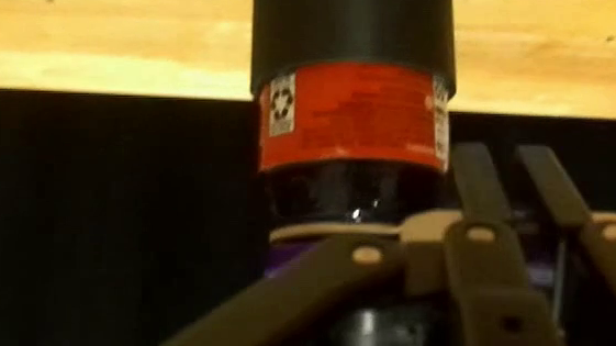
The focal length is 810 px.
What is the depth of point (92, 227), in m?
0.68
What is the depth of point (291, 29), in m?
0.28
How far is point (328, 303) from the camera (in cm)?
10.8
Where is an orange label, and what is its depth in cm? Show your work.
Position in the image: (345, 110)
Endpoints: (260, 117), (447, 116)
Apparent span = √((447 - 260)² + (117 - 116)²) = 187 px
Actual span ≈ 6.7 cm
Distance from the camera = focal length × actual span / apparent span = 810 × 6.7 / 187 = 29.0 cm
